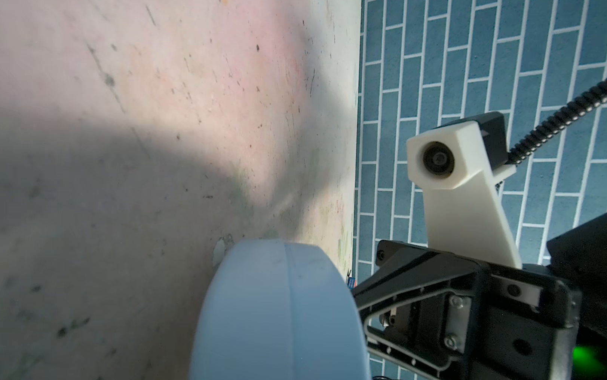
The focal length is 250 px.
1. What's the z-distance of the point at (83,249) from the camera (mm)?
58
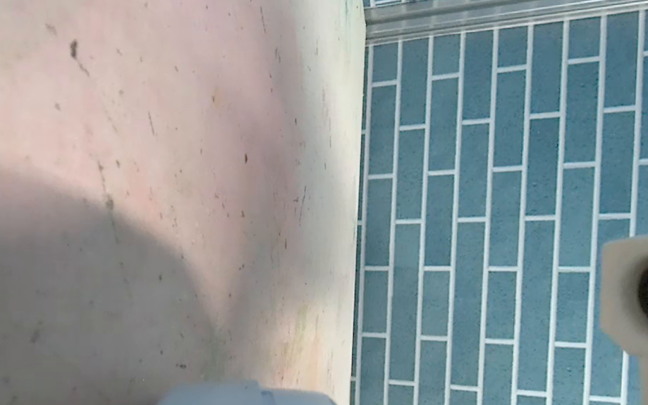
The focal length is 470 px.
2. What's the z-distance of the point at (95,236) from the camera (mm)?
88
